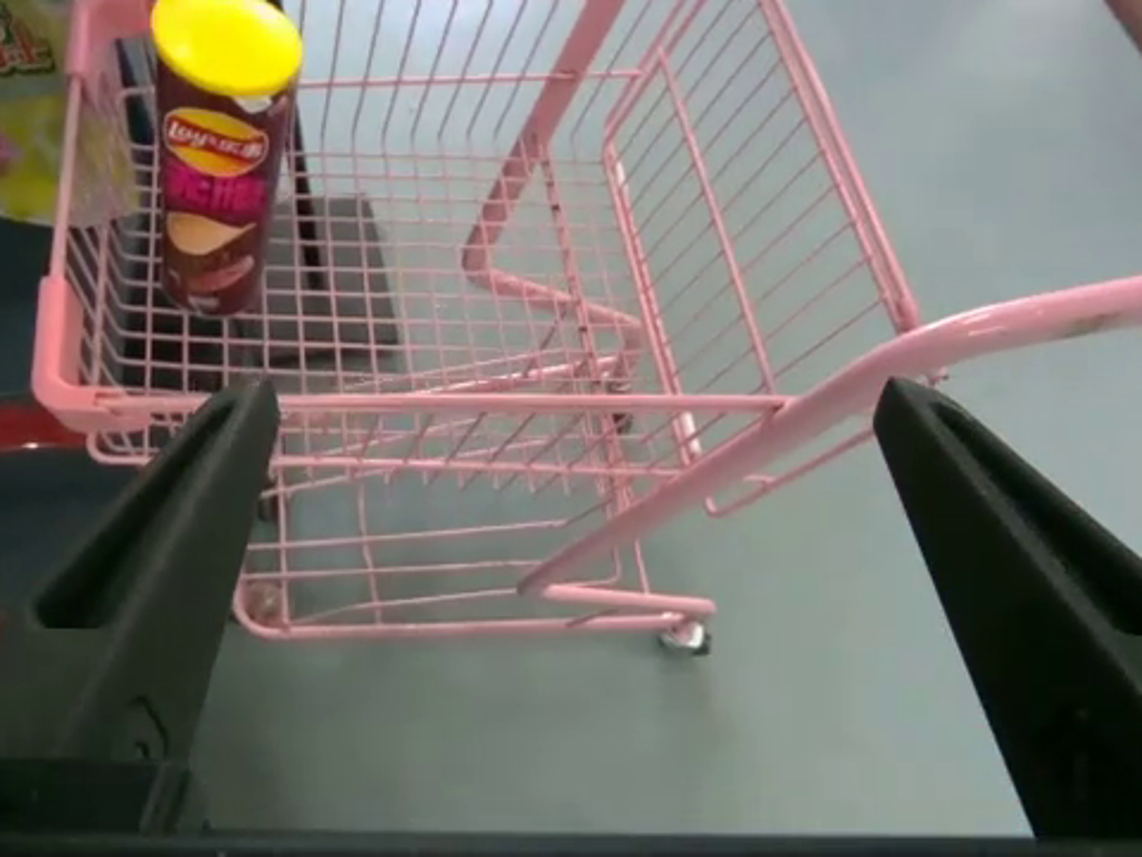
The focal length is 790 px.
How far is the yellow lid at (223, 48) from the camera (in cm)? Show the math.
Actual size ≈ 6.6 cm
Edge pixels: (158, 48), (303, 48)
Size in the image = 303 - 158 = 145 px
Distance = focal length × actual size / size in the image = 790 × 6.6 / 145 = 36.0 cm
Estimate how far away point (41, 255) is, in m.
0.65
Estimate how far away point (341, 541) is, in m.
1.07
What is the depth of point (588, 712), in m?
1.08
